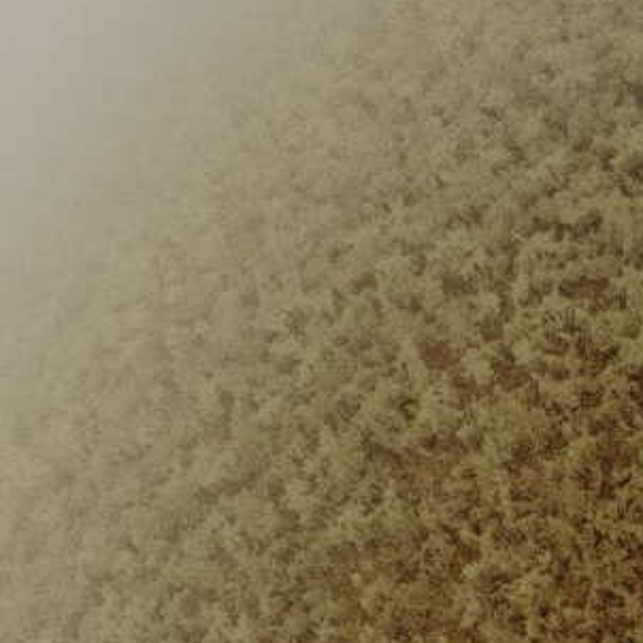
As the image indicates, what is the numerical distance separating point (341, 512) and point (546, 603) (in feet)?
8.07

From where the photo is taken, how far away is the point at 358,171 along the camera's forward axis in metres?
12.5

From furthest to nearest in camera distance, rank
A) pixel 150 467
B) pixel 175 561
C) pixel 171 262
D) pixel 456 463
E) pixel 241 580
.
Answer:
pixel 171 262
pixel 150 467
pixel 175 561
pixel 241 580
pixel 456 463

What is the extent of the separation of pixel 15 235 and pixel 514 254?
15859 millimetres

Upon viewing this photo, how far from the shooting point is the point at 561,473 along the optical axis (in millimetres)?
7676

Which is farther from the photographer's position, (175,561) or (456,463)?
(175,561)

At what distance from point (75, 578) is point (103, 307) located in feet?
19.9

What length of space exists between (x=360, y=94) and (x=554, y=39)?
3949mm

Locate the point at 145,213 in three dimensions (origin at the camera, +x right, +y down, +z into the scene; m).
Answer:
(-4.30, -2.67, 16.08)

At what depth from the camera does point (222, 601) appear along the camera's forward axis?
889cm

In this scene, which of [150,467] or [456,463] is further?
[150,467]

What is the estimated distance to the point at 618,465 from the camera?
24.4ft

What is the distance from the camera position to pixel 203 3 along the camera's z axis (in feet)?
76.8

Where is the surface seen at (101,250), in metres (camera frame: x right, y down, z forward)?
(-5.48, -1.82, 16.38)

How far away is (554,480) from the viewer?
303 inches

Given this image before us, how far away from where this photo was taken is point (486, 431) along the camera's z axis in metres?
8.29

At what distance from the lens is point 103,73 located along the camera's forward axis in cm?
2458

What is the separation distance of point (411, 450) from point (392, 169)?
4745 mm

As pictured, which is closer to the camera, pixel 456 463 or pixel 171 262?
pixel 456 463

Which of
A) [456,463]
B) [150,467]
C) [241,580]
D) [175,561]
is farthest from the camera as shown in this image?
[150,467]

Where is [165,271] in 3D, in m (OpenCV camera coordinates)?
(-3.39, -1.13, 14.35)

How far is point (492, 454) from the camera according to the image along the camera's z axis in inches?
312

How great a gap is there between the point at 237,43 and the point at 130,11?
1286 cm
